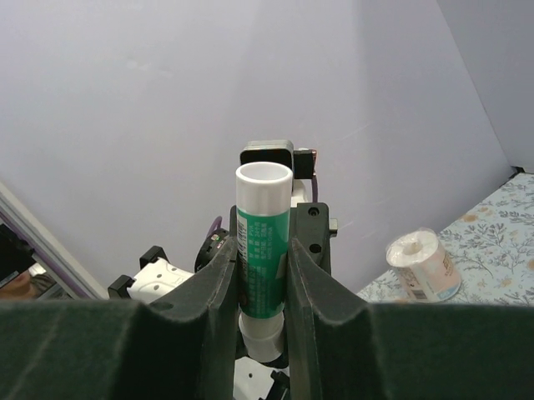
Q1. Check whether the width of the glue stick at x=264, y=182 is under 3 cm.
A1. yes

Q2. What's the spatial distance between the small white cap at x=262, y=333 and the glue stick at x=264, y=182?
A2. 6.5 cm

